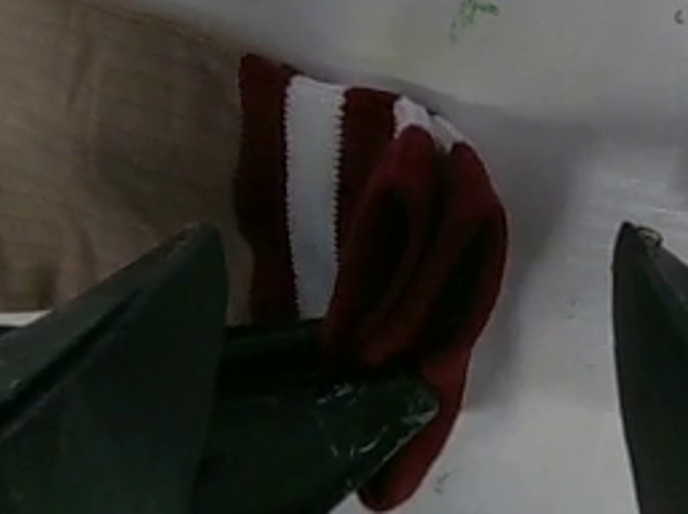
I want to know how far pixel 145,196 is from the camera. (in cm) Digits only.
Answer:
22.3
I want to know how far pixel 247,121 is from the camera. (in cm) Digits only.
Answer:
19.2
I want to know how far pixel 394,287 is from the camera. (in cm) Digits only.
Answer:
16.9
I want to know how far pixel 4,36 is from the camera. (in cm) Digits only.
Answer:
22.2
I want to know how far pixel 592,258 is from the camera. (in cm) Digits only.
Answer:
17.1
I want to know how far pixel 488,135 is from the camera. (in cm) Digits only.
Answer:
16.9
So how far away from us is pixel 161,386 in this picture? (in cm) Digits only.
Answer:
12.2
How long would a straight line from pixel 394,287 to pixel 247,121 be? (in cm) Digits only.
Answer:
4.5
